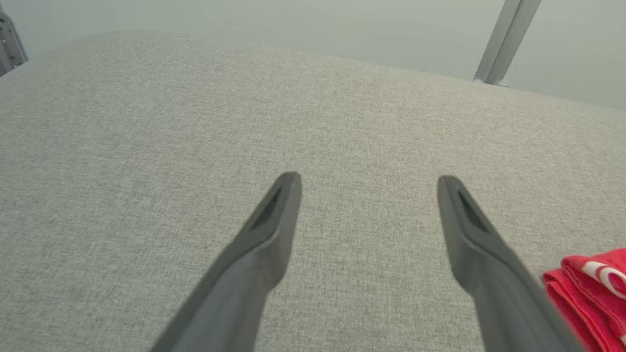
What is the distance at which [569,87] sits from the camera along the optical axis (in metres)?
0.68

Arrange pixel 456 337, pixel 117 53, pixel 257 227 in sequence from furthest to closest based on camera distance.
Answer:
1. pixel 117 53
2. pixel 456 337
3. pixel 257 227

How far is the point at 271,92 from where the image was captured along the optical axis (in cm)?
31.1

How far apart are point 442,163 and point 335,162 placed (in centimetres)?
8.5

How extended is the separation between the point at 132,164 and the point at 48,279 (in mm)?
82

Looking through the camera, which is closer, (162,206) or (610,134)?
(162,206)

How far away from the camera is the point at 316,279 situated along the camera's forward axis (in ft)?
0.61

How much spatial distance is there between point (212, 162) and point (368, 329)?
146 mm

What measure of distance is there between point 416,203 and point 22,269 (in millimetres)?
217

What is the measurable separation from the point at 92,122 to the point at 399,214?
228mm

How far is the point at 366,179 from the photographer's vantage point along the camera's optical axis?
239 millimetres

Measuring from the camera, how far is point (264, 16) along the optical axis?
2.072 feet

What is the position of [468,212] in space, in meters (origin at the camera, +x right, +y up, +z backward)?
(0.042, -0.010, -0.089)

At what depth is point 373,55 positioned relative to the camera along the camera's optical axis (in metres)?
0.67

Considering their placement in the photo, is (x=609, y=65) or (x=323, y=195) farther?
(x=609, y=65)

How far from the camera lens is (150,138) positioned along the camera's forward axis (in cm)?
25.4

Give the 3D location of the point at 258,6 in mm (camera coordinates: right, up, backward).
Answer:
(-96, 303, -620)

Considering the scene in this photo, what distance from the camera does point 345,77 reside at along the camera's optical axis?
34.4 centimetres

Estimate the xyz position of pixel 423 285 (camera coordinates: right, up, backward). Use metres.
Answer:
(0.061, -0.061, -0.185)

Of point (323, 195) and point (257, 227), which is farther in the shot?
point (323, 195)

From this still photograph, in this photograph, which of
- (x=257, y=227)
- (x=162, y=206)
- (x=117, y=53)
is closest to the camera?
(x=257, y=227)

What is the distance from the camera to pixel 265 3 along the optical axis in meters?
0.61

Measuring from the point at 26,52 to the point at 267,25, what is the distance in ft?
1.56
